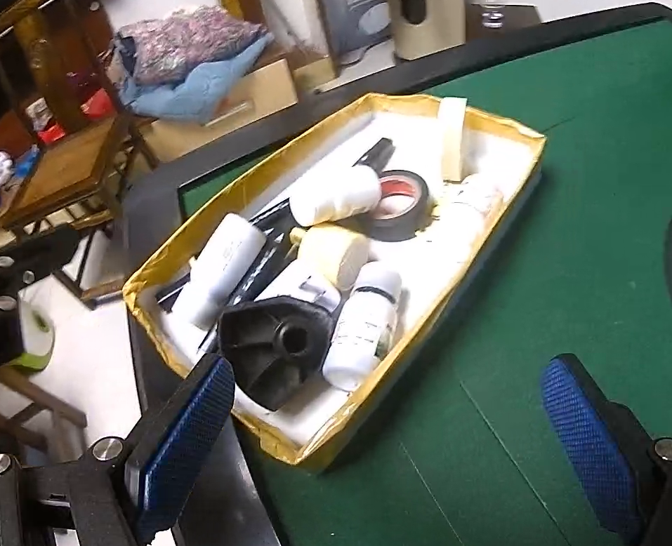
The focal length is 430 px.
Is the gap between the camera and the black ribbed knob at pixel (277, 345) smaller than 0.5 m? Reply YES or NO.
YES
Depth ordering question: the black tape roll at pixel (403, 201) in front of the point at (526, 13) relative to the camera? Reply YES or NO.
YES
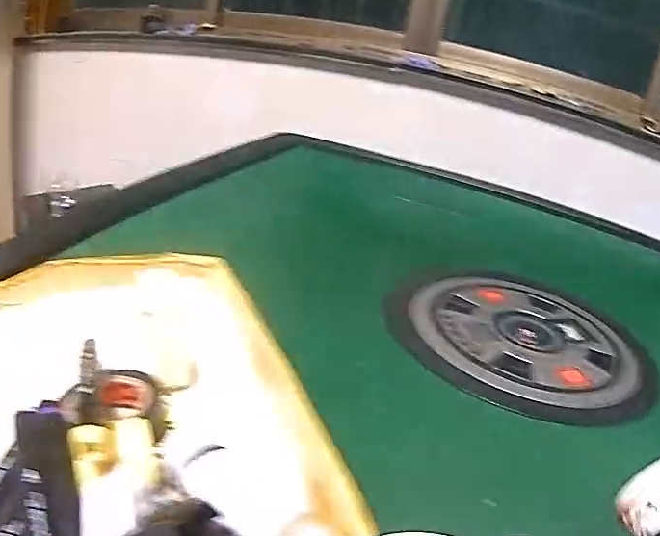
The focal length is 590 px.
Is the gap between the camera and the point at (535, 403) smaller than 0.9 m? Reply YES or NO.
YES
Depth ordering question: the green felt table at pixel (442, 480) in front of the point at (120, 82) relative to the camera? Reply YES or NO.
YES
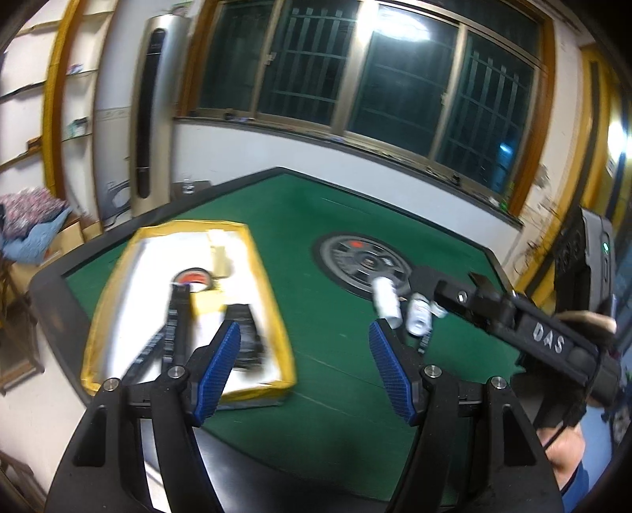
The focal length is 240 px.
Is the gap between the camera and the point at (254, 56) smaller than 0.92 m? Reply YES or NO.
NO
Depth ordering question: the pale yellow block at pixel (207, 302) in front of the point at (377, 462) relative to the camera? Reply YES or NO.
NO
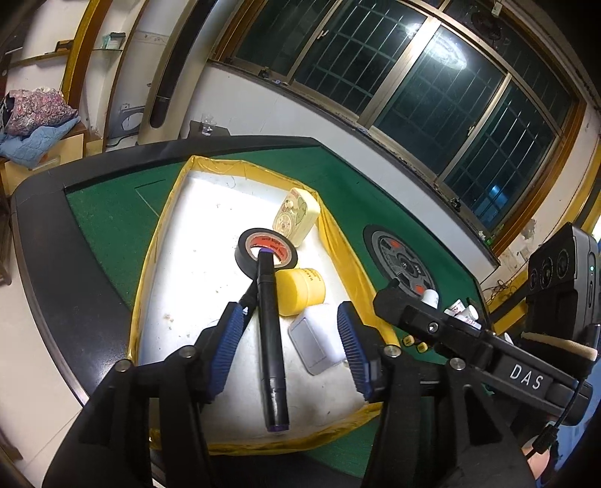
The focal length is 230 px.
Is the gap between the camera and the black marker at pixel (271, 338) smaller than 0.09 m? Reply YES or NO.
NO
Depth ordering question: the black tape roll at pixel (246, 258) in front of the point at (439, 386) relative to the camera? Reply YES or NO.
NO
